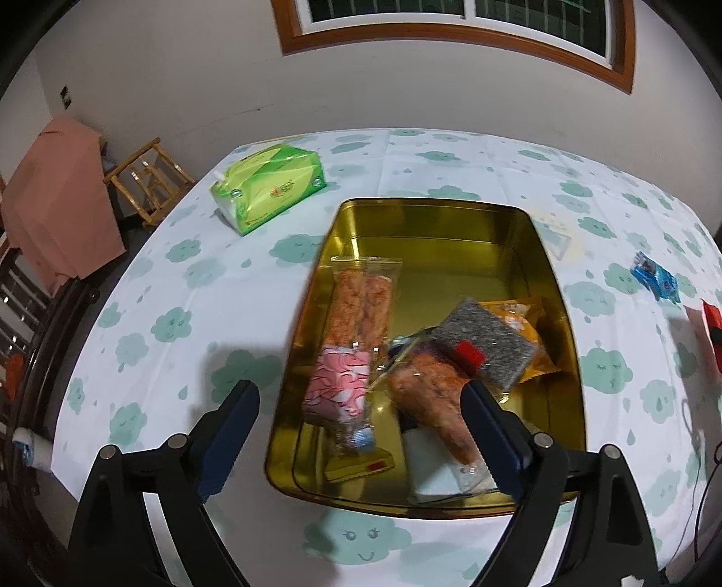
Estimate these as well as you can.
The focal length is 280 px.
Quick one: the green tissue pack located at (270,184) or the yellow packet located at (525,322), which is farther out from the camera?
Out of the yellow packet located at (525,322) and the green tissue pack located at (270,184), the one further from the camera is the green tissue pack.
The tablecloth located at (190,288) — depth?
The tablecloth located at (190,288) sits 10.8 inches from the camera.
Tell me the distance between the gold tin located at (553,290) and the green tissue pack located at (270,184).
In the real scene, the gold tin located at (553,290) and the green tissue pack located at (270,184) are separated by 12.2 inches, point to point.
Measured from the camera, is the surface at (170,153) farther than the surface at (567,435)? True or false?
True
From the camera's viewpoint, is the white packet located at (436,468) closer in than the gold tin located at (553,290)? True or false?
True
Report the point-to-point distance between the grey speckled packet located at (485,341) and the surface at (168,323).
Straight-line distance, the grey speckled packet located at (485,341) to the surface at (168,323): 11.7 inches.
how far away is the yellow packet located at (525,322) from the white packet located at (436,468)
A string stretched from the white packet located at (436,468) to the yellow packet located at (525,322) would measure 4.6 inches.
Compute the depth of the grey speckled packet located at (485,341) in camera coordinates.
The grey speckled packet located at (485,341) lies at roughly 5.8 inches from the camera.
